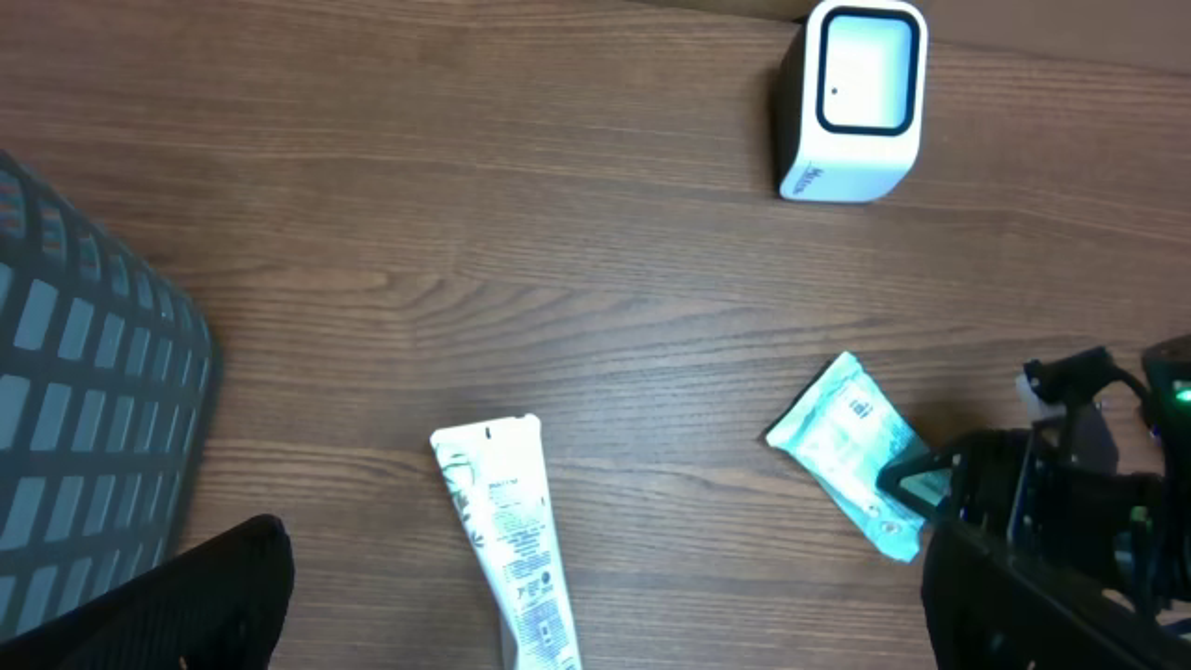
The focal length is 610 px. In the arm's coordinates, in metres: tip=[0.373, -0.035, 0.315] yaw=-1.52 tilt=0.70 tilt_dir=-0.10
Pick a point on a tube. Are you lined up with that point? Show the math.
Tube: pixel (486, 453)
Going straight down, the gripper lands at: (537, 499)
Offset right in the image ≈ -0.034 m
Offset up in the image ≈ 0.029 m
Image right, in the arm's axes = (cos(yaw), sin(yaw)) = (cos(-1.52), sin(-1.52)) = (0.051, -0.999)
Image up, in the arm's axes = (-sin(yaw), cos(yaw)) = (0.999, 0.051)
Move = offset right × image right + offset up × image up = -0.034 × (0.051, -0.999) + 0.029 × (0.999, 0.051) = (0.027, 0.035) m
Goal = tip + move = (0.373, -0.035) + (0.027, 0.035) = (0.400, 0.000) m
Length of the move = √(0.027² + 0.035²) = 0.044 m
Lined up (within 0.02 m)? 0.044 ≥ 0.02, so no
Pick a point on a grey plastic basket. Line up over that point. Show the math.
Grey plastic basket: pixel (108, 352)
Going straight down, the gripper lands at: (537, 499)
Offset right in the image ≈ -0.196 m
Offset up in the image ≈ 0.065 m
Image right, in the arm's axes = (cos(yaw), sin(yaw)) = (cos(-1.52), sin(-1.52)) = (0.051, -0.999)
Image up, in the arm's axes = (-sin(yaw), cos(yaw)) = (0.999, 0.051)
Move = offset right × image right + offset up × image up = -0.196 × (0.051, -0.999) + 0.065 × (0.999, 0.051) = (0.055, 0.199) m
Goal = tip + move = (0.373, -0.035) + (0.055, 0.199) = (0.428, 0.164) m
Length of the move = √(0.055² + 0.199²) = 0.206 m
Lined up already (within 0.02 m)? 0.206 ≥ 0.02, so no
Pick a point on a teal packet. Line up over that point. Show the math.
Teal packet: pixel (842, 430)
Going straight down, the gripper lands at: (537, 499)
Offset right in the image ≈ 0.214 m
Offset up in the image ≈ 0.047 m
Image right, in the arm's axes = (cos(yaw), sin(yaw)) = (cos(-1.52), sin(-1.52)) = (0.051, -0.999)
Image up, in the arm's axes = (-sin(yaw), cos(yaw)) = (0.999, 0.051)
Move = offset right × image right + offset up × image up = 0.214 × (0.051, -0.999) + 0.047 × (0.999, 0.051) = (0.058, -0.211) m
Goal = tip + move = (0.373, -0.035) + (0.058, -0.211) = (0.431, -0.246) m
Length of the move = √(0.058² + (-0.211)²) = 0.219 m
Lined up already (within 0.02 m)? 0.219 ≥ 0.02, so no
